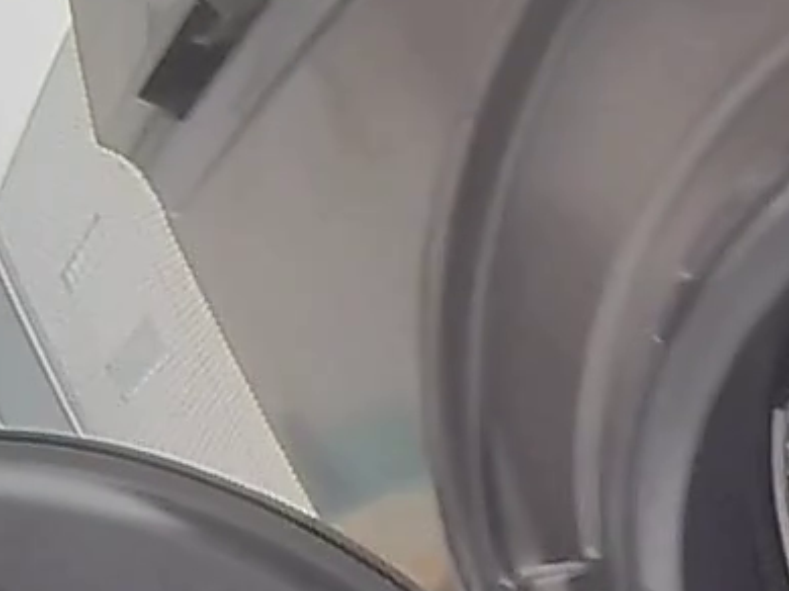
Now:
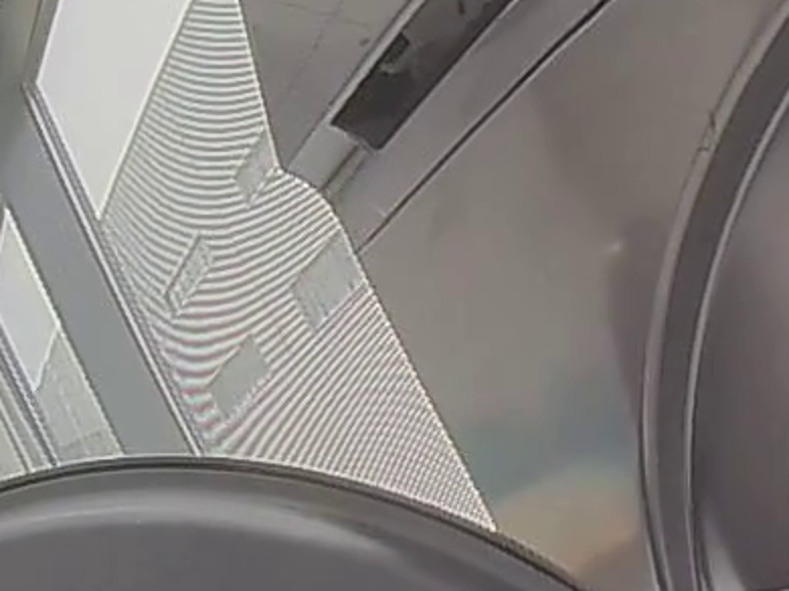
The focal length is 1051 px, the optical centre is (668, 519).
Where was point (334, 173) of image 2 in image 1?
[140, 143]
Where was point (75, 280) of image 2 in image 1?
out of view
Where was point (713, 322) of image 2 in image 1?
[488, 291]
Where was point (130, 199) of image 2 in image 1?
[24, 176]
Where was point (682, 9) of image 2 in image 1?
out of view
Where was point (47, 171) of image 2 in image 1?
out of view
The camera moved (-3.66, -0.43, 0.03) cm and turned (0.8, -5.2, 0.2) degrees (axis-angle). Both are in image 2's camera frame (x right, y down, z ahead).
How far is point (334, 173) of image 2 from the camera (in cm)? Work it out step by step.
In image 1: (140, 143)
Lens distortion: too large to triangulate
Estimated depth ≈ 37.2 cm
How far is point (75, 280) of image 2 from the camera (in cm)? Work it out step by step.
In image 1: out of view, so can't triangulate
Estimated depth ≈ 238.7 cm
